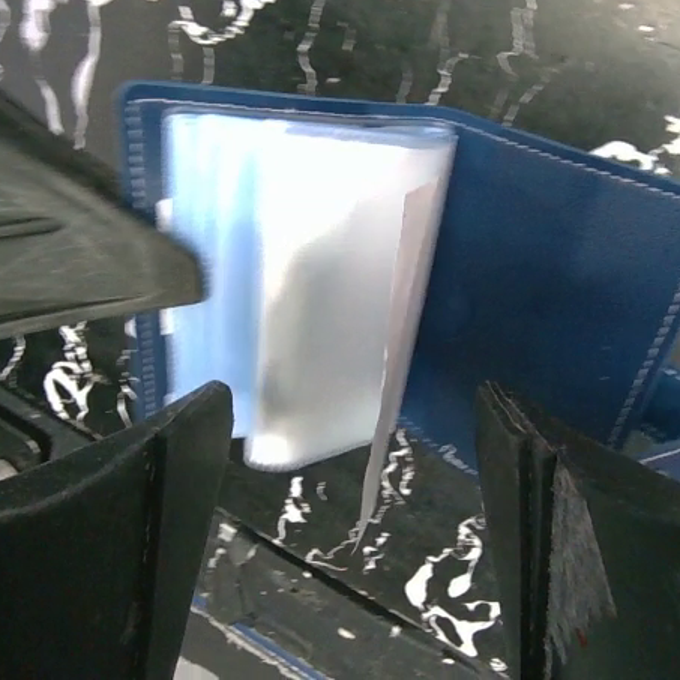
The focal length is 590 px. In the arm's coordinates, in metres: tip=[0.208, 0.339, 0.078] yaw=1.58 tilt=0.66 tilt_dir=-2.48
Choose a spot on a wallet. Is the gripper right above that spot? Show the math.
Wallet: at (574, 255)
Where the gripper would land: (433, 313)
Gap right in the picture ≈ 0.046 m
Gap up in the picture ≈ 0.035 m
Picture right, in the arm's axes = (cos(yaw), sin(yaw)) = (cos(1.58), sin(1.58)) = (-0.009, 1.000)
Picture up, in the arm's axes = (-sin(yaw), cos(yaw)) = (-1.000, -0.009)
Move = gap right · picture right + gap up · picture up = 0.046 · (-0.009, 1.000) + 0.035 · (-1.000, -0.009) = (-0.035, 0.046) m
New position = tip + move = (0.208, 0.339) + (-0.035, 0.046) = (0.173, 0.385) m
Distance to move = √((-0.035)² + 0.046²) = 0.058 m
Lined up (within 0.02 m)? 0.058 ≥ 0.02, so no
